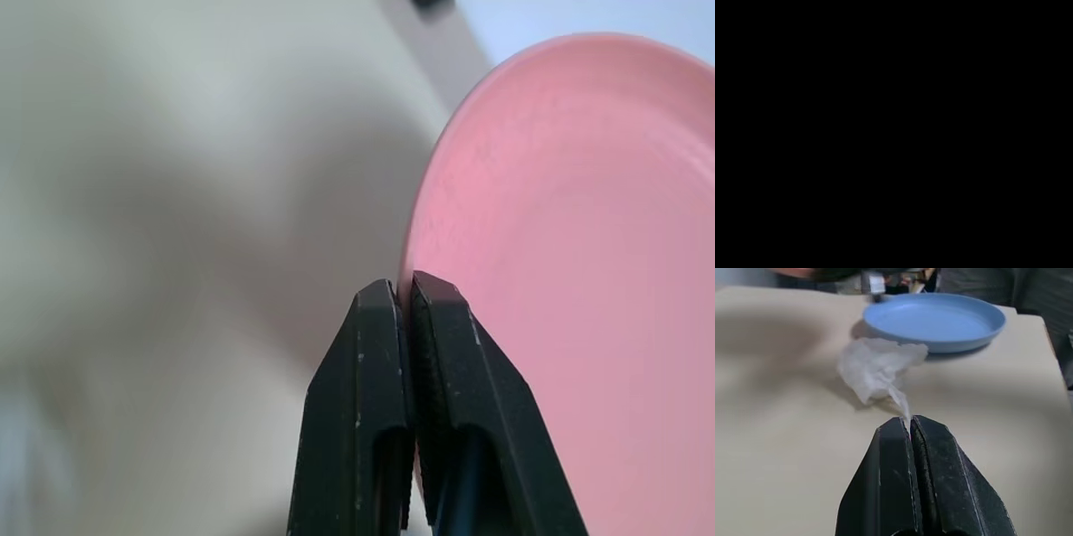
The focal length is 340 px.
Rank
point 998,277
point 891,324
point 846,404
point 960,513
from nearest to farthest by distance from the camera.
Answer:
point 960,513 → point 846,404 → point 891,324 → point 998,277

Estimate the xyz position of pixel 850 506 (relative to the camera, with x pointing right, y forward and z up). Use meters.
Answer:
(-0.008, 0.066, -0.020)

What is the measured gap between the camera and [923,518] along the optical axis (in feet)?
0.208

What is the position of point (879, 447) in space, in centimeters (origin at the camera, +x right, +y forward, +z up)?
(-0.3, 7.6, -1.0)

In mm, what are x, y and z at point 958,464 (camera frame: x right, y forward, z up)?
(13, 71, -13)

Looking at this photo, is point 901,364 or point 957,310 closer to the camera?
point 901,364

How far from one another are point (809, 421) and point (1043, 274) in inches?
29.92

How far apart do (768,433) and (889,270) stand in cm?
16.9

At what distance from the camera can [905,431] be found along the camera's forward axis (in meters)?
0.083

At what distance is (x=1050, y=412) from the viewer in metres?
0.307

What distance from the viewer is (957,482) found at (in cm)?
6.6

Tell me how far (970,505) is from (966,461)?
12 mm

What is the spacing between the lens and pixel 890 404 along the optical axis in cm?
30.9

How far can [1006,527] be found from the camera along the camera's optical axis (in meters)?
0.062

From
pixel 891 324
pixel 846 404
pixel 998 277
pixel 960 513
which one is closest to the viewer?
pixel 960 513

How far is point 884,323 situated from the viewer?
466 millimetres

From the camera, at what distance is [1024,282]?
85.2 centimetres

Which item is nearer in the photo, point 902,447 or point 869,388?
point 902,447

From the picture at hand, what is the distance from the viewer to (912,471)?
0.232 ft

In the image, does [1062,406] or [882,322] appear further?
[882,322]

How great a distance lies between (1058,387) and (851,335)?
0.249 meters

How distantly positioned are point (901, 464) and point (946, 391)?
0.852ft

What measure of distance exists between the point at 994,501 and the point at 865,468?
2.6 centimetres
